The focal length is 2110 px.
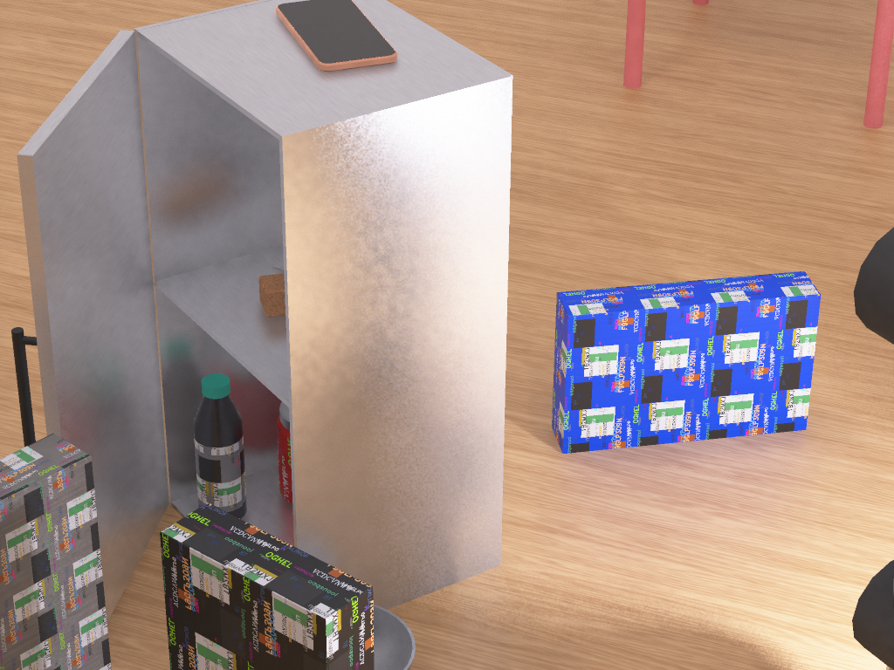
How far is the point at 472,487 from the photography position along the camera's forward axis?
7.068ft

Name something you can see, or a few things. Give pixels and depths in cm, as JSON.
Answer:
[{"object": "phone", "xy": [335, 34], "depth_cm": 201.0}]

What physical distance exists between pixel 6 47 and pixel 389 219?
1666mm

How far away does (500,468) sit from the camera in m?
2.166

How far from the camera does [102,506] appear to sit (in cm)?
208.4

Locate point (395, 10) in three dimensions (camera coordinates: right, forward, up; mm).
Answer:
(-50, 2084, 320)

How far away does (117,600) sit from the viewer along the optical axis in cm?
216.4

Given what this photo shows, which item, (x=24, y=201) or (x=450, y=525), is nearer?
(x=24, y=201)

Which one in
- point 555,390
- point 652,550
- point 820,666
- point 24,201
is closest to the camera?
point 24,201

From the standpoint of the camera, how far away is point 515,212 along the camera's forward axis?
9.621 ft

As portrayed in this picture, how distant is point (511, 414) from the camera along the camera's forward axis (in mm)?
2484

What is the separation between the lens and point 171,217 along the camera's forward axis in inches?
84.76

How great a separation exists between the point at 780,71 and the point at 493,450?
4.626ft

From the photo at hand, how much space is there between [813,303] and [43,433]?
89.3 cm

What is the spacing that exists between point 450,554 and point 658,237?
828 mm

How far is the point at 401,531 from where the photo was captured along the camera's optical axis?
212.5 cm

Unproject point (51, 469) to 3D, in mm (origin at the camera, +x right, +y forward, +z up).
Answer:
(-344, 1842, -117)

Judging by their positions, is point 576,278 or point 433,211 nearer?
point 433,211
